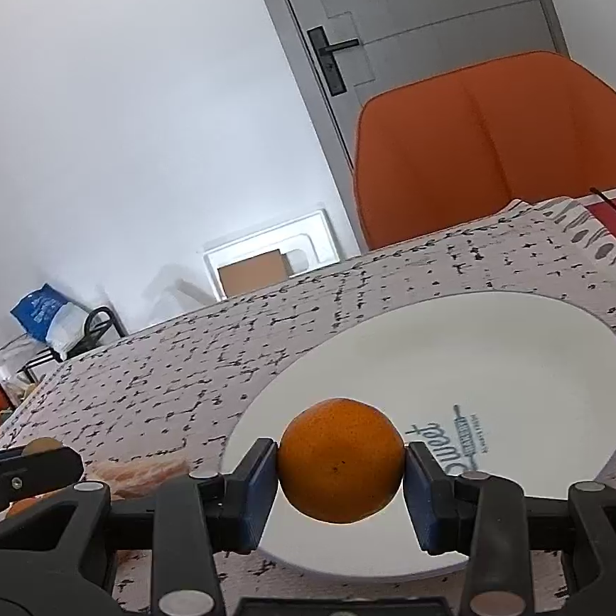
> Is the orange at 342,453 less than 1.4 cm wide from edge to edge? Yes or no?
no
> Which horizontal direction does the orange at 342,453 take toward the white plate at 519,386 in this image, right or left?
right
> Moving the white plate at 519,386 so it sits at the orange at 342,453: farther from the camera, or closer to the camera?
closer
